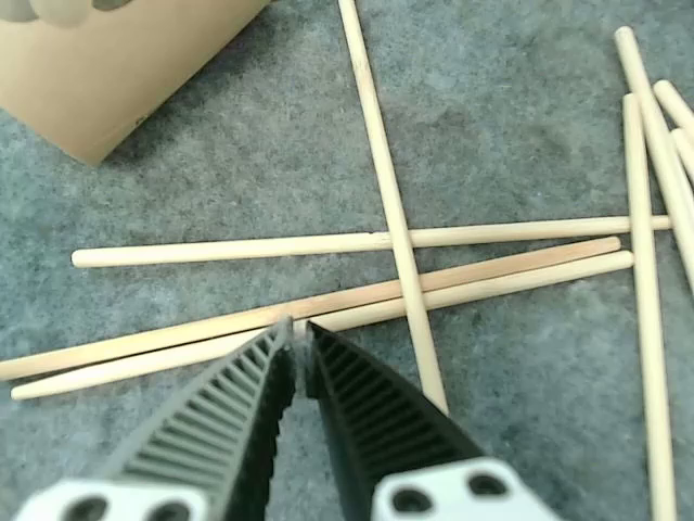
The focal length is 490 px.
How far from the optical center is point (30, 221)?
0.547 feet

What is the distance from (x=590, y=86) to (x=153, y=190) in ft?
0.536

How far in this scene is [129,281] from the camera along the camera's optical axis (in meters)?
0.162

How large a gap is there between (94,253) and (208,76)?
75 millimetres

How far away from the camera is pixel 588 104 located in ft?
0.601

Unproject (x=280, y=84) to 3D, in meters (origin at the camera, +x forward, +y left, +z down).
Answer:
(0.179, 0.021, -0.063)

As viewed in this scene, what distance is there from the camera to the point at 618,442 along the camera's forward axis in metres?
0.161

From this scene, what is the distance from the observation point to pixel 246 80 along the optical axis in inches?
7.07

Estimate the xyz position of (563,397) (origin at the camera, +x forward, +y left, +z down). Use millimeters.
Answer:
(162, -73, 45)

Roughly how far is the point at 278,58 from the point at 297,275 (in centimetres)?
8.1

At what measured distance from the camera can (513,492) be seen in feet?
0.239

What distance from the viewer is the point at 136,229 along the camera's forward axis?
0.168 meters

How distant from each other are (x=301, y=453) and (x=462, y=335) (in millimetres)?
63

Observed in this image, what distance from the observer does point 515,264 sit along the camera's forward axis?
0.162 meters

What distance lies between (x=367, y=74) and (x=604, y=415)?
139 mm

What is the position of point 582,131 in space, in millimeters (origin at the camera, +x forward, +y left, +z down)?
(182, -90, -46)

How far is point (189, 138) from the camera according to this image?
0.175 m

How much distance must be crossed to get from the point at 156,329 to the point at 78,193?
5.5 centimetres
